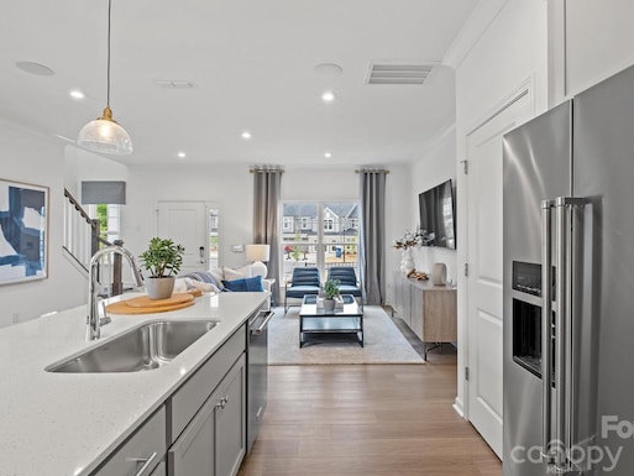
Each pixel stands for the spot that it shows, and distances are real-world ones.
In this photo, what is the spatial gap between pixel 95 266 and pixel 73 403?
0.63 m

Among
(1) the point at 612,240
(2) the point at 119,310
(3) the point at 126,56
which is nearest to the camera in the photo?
(1) the point at 612,240

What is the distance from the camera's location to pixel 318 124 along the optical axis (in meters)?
4.51

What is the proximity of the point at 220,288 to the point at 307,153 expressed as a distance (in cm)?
267

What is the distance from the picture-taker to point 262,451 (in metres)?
2.26

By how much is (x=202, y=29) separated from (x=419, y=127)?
10.0ft

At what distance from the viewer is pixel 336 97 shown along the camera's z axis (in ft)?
11.9

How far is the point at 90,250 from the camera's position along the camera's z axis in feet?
19.9

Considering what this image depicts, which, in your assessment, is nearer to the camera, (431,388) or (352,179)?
(431,388)

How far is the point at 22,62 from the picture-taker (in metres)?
3.05

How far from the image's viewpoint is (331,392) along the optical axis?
3063 mm

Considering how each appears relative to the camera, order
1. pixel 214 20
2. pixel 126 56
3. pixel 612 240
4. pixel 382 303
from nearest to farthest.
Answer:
pixel 612 240 → pixel 214 20 → pixel 126 56 → pixel 382 303

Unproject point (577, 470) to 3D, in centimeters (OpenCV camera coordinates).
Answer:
(67, 60, 89)

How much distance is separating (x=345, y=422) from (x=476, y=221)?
170 centimetres

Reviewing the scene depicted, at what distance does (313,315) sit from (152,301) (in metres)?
2.45

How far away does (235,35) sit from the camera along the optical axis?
8.39 ft

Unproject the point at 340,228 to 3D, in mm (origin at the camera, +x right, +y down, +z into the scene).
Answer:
(491, -203, 7236)

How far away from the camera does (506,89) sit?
202cm

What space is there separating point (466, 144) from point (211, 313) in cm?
212

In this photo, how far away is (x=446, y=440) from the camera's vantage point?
2.32 meters

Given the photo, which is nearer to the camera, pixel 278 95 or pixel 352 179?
pixel 278 95

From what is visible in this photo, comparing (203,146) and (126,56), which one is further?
(203,146)

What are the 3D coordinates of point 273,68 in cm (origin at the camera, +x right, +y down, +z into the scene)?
(-36, -144, 304)
